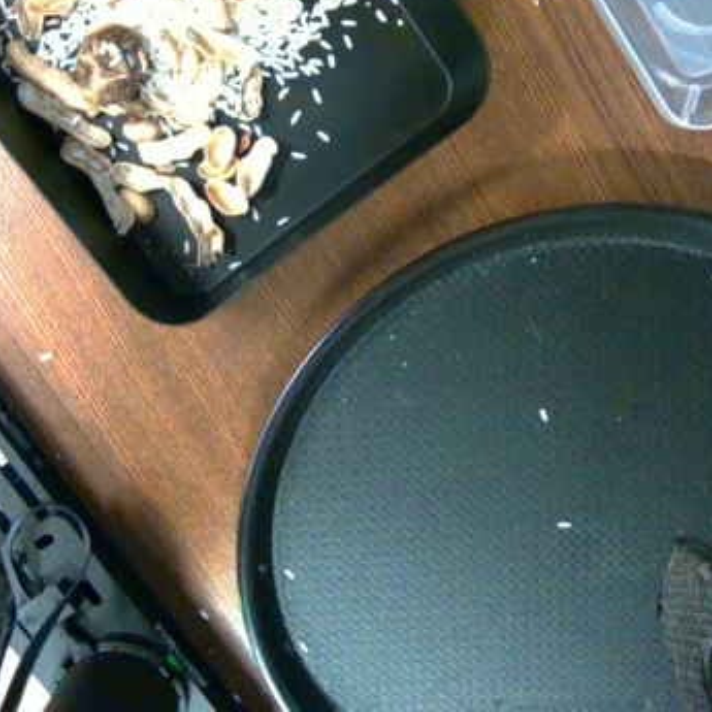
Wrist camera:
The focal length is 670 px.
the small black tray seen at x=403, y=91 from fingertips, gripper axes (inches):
1.1 to the right, then 1.5 up, then 10.5 forward
